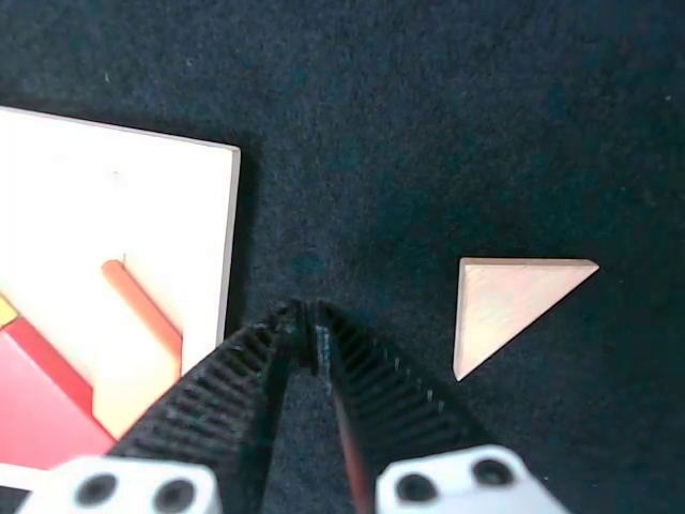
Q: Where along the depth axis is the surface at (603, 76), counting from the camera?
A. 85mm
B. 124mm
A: B. 124mm
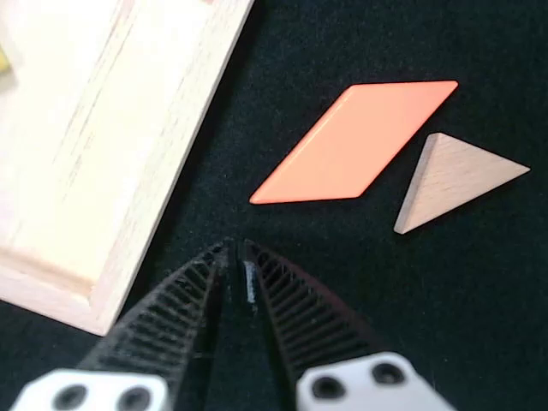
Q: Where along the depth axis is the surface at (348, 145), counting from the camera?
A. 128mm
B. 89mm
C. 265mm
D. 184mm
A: A. 128mm
